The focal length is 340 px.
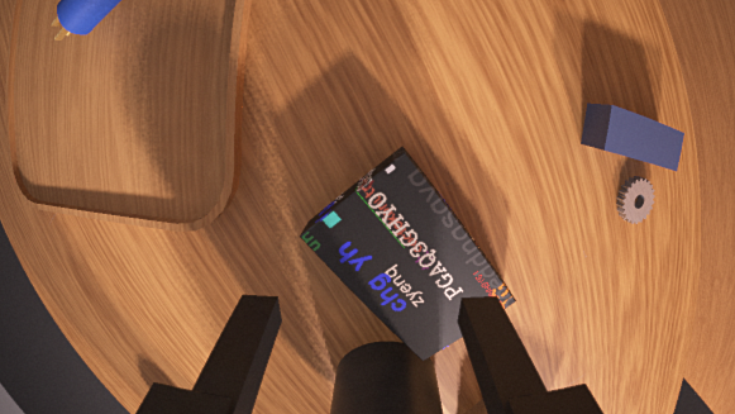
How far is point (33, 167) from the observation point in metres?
0.182

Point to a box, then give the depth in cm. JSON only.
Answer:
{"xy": [404, 253], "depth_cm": 16.5}

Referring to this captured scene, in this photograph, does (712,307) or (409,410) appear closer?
(409,410)

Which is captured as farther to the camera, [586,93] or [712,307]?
[712,307]

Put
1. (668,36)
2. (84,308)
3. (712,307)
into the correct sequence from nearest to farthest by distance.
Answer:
(668,36) < (84,308) < (712,307)

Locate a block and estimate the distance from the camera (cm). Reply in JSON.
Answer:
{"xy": [631, 136], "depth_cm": 14.1}

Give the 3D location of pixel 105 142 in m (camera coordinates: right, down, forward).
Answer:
(-0.175, -0.044, 0.175)

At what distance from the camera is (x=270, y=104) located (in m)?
0.170

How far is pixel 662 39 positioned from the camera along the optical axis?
0.465 feet

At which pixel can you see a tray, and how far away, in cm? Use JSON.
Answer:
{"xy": [130, 105], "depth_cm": 16.8}

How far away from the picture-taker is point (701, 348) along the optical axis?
1.506ft

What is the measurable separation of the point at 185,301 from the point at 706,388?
1.061 metres

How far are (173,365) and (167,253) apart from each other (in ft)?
0.367

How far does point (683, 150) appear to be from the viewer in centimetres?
16.2

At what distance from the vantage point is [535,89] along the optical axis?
16.1 centimetres

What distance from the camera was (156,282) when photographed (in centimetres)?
20.8

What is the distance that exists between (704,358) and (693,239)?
0.681 metres

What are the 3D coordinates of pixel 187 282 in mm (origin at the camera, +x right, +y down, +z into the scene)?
(-124, 52, 206)

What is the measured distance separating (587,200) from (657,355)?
8.29 inches

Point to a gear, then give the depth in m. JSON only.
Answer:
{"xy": [642, 201], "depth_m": 0.170}

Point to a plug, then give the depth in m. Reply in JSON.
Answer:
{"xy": [86, 6], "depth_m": 0.123}

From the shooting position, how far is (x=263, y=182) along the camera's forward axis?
0.183m
